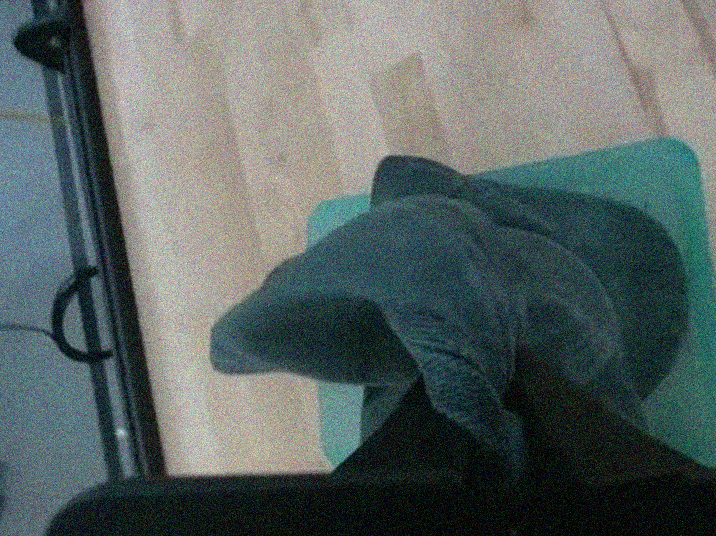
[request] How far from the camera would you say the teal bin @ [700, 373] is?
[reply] The camera sees the teal bin @ [700, 373] at a depth of 30.0 centimeters.
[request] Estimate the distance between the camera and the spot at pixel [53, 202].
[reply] The camera is separated from the spot at pixel [53, 202] by 206.6 centimeters.
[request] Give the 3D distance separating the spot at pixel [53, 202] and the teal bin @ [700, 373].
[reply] Straight-line distance, the spot at pixel [53, 202] to the teal bin @ [700, 373]: 221.8 centimeters.
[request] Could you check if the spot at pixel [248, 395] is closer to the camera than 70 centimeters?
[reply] Yes
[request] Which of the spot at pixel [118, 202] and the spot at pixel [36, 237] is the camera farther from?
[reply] Of the spot at pixel [118, 202] and the spot at pixel [36, 237], the more distant from the viewpoint is the spot at pixel [36, 237].
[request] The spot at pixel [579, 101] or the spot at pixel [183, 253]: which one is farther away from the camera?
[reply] Between the spot at pixel [183, 253] and the spot at pixel [579, 101], the one that lies farther from the camera is the spot at pixel [183, 253].
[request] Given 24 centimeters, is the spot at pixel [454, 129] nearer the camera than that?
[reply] No
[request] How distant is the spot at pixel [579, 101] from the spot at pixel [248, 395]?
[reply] Going straight from the spot at pixel [248, 395] to the spot at pixel [579, 101] covers 36.7 centimeters.
